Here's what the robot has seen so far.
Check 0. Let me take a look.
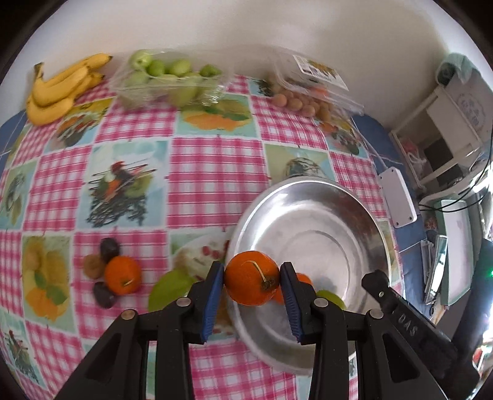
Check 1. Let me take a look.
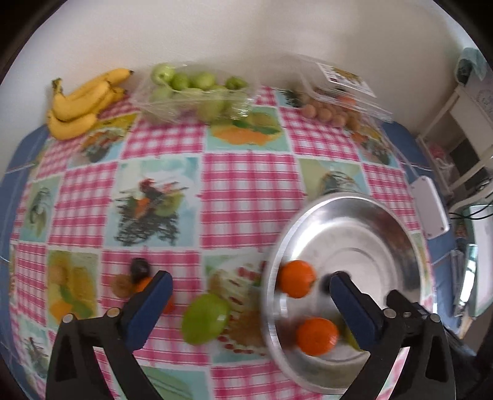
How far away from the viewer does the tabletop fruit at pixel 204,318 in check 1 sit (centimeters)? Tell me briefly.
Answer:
Approximately 13.7 cm.
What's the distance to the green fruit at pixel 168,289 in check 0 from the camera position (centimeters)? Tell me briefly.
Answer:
14.1 cm from the camera.
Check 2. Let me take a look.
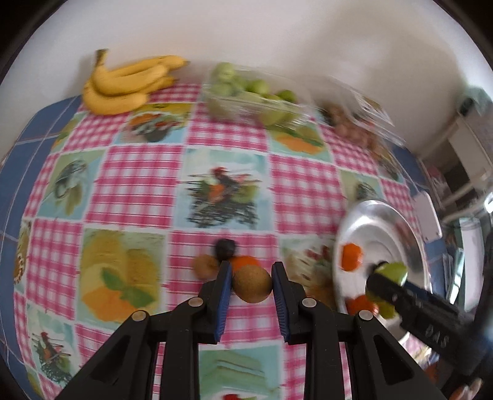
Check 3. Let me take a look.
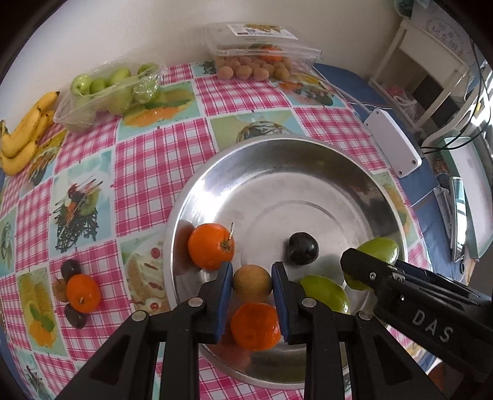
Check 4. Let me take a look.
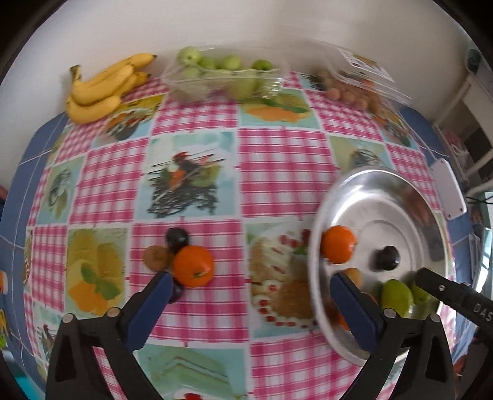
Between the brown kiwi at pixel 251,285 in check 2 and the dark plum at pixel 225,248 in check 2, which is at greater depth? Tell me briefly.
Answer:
the dark plum
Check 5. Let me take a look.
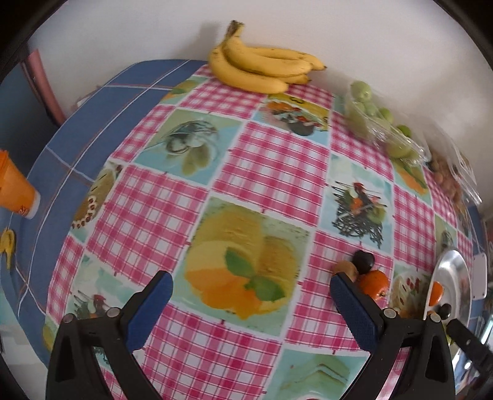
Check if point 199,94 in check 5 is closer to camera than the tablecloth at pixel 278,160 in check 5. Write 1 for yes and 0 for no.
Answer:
0
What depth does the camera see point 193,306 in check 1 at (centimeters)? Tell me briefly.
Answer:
Approximately 14.4 cm.
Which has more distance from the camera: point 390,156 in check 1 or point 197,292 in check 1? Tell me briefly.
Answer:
Point 390,156 in check 1, it's more distant.
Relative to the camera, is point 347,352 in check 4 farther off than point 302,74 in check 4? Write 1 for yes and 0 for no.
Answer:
0
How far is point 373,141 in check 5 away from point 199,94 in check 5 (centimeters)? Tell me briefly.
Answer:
Just about 31.0 cm.
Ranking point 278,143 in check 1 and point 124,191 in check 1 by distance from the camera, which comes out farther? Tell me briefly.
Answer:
That would be point 278,143 in check 1.
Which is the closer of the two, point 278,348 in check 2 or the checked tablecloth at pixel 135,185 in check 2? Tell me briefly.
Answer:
Point 278,348 in check 2.
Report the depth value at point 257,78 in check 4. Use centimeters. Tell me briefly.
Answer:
Depth: 20.7 cm.
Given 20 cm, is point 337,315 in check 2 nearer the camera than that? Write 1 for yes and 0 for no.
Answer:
1
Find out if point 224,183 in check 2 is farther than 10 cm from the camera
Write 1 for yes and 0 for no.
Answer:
1
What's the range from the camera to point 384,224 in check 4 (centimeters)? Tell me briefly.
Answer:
I'd say 20.0 cm.
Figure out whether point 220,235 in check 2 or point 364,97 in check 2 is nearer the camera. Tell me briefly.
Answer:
Point 220,235 in check 2, by the look of it.
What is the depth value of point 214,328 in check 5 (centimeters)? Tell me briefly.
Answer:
Looks like 15.4 cm.
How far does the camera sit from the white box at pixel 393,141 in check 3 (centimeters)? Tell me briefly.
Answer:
22.0 cm, roughly.
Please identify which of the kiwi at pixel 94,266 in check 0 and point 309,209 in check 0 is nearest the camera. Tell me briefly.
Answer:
the kiwi at pixel 94,266 in check 0
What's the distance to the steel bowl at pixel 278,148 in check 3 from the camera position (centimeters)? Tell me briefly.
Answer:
About 17.9 cm.
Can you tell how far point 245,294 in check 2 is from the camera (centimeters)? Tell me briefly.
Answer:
I'd estimate 10.8 cm.
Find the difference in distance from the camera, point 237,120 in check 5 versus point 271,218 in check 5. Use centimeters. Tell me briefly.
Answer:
Depth difference is 5.0 cm.
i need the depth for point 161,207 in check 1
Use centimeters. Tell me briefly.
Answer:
Maybe 20.1 cm.
